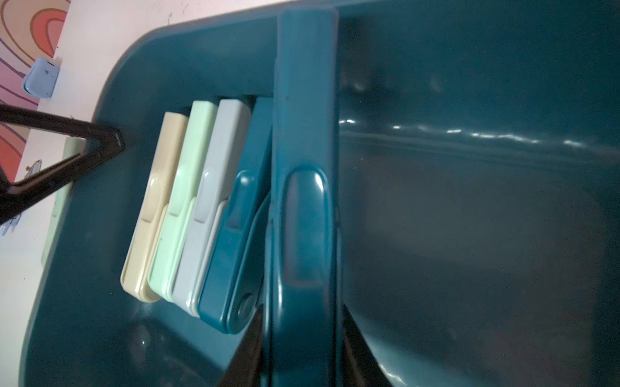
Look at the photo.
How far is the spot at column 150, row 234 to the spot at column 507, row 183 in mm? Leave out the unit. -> 227
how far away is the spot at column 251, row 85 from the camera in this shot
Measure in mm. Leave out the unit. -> 139
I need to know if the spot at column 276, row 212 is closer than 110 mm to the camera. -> Yes.
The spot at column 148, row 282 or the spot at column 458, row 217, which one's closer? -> spot at column 458, row 217
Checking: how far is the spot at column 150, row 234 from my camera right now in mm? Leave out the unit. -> 161
